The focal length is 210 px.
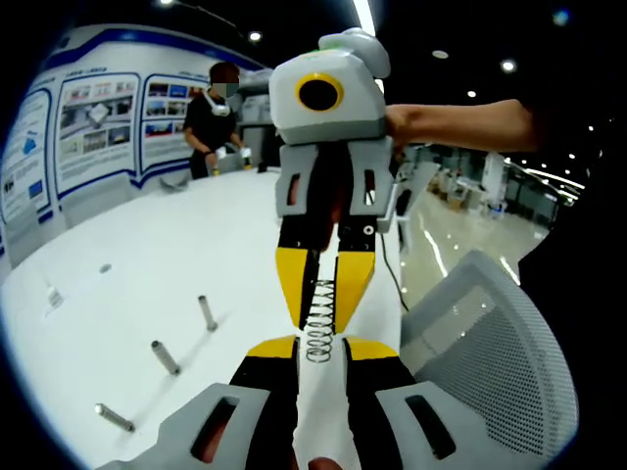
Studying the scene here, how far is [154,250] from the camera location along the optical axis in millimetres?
390

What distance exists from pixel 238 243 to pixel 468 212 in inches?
229.87

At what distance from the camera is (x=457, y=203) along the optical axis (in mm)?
4457

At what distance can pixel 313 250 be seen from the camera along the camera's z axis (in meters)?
0.123

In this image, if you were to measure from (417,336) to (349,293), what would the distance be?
0.235m

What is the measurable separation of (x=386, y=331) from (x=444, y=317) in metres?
0.088

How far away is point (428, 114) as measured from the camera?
7.17 inches

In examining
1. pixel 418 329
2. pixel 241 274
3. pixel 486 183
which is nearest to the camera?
pixel 418 329

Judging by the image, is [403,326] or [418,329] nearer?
[418,329]

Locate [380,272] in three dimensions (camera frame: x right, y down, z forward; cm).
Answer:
(13.3, 6.8, 41.6)

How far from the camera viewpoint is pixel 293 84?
3.67 inches

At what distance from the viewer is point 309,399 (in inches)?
6.92

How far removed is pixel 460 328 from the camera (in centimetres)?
20.2

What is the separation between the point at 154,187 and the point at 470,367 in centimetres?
259.4

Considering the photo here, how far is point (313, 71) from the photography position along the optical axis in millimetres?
86

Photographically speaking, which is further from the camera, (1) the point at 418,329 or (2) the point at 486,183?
(2) the point at 486,183

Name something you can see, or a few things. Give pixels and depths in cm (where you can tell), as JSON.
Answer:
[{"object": "spring", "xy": [321, 318]}, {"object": "person", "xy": [211, 117], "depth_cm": 110.6}]

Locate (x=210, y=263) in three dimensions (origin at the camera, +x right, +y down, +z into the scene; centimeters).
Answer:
(-21.6, 4.8, 38.1)
